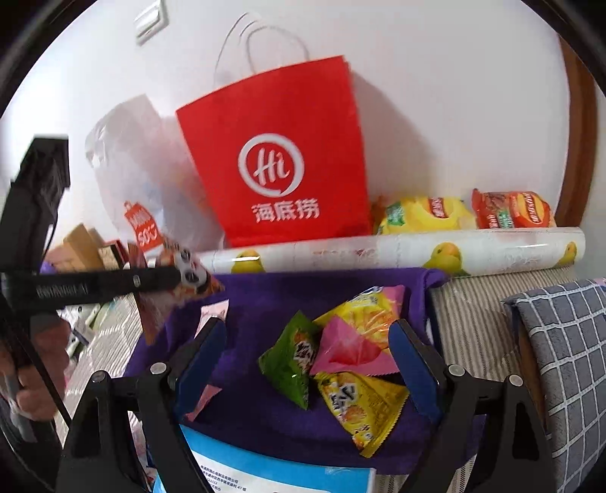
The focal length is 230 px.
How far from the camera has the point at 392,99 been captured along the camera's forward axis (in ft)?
0.90

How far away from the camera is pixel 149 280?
13.0 centimetres

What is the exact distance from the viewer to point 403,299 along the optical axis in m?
0.22

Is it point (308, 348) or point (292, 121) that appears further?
point (292, 121)

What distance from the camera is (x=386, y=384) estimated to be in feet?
0.52

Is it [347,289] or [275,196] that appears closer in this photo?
[347,289]

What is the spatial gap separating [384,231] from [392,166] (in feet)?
0.40

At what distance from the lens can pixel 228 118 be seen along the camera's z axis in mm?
232

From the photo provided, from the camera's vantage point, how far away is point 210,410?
0.19 meters

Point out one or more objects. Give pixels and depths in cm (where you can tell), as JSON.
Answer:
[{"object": "yellow packet", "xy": [360, 409], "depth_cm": 13.7}, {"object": "pink triangular packet", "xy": [344, 348], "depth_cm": 18.6}, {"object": "green packet", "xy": [291, 360], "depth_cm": 18.0}, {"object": "checked pillow", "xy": [568, 360]}]

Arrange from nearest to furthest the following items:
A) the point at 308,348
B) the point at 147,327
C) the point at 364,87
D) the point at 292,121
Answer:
1. the point at 147,327
2. the point at 308,348
3. the point at 292,121
4. the point at 364,87

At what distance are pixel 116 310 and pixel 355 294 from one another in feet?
1.54

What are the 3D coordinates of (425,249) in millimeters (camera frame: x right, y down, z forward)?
(135, -10, 243)

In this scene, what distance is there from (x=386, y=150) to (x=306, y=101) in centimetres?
17.4

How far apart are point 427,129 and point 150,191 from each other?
43.8cm

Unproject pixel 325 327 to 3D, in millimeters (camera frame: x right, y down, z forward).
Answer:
(16, 62, 205)

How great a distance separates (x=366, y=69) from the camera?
24.9cm

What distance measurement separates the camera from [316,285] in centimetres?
28.0
